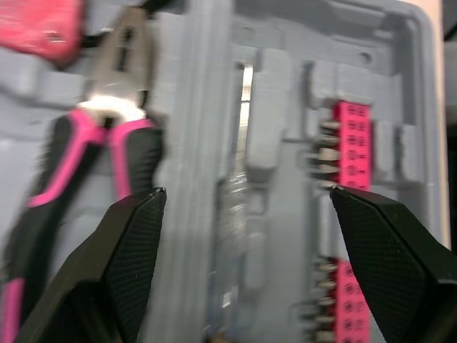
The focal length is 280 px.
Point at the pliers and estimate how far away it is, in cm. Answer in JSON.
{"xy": [111, 118], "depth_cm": 12.3}
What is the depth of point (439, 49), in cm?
15.1
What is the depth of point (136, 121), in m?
0.121
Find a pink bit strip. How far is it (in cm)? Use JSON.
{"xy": [86, 132], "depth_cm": 11.8}
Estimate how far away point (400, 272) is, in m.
0.064
